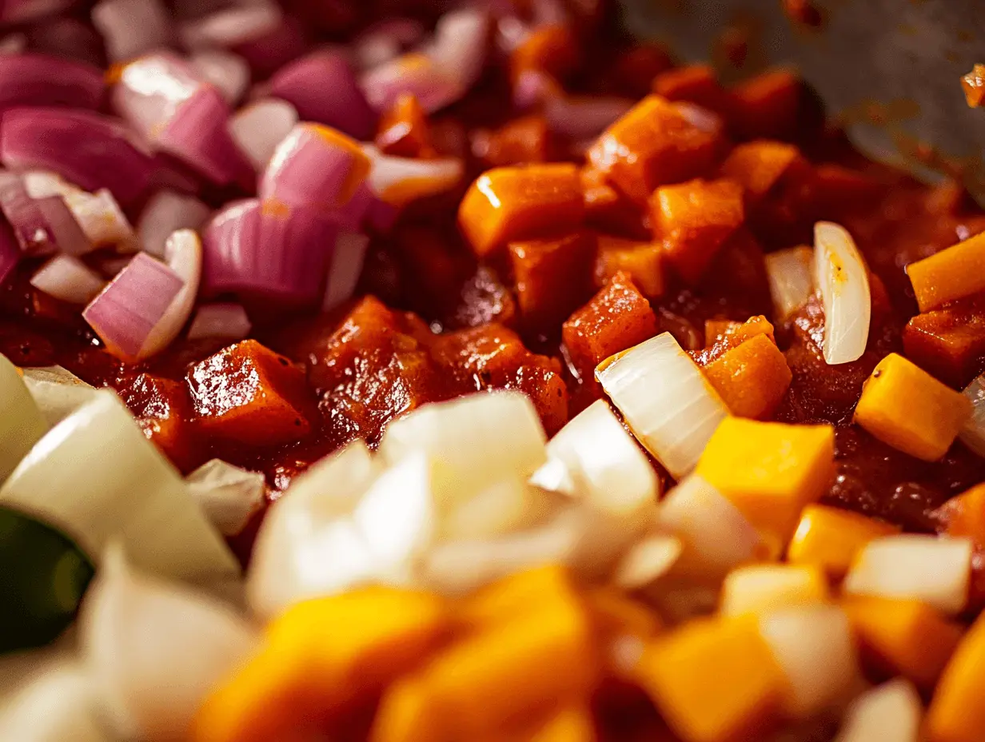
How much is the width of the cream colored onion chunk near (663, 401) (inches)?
0.4
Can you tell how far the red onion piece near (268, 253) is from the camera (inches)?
6.9
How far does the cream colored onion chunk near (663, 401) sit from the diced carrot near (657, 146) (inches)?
1.6
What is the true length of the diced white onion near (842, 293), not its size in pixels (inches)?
0.6
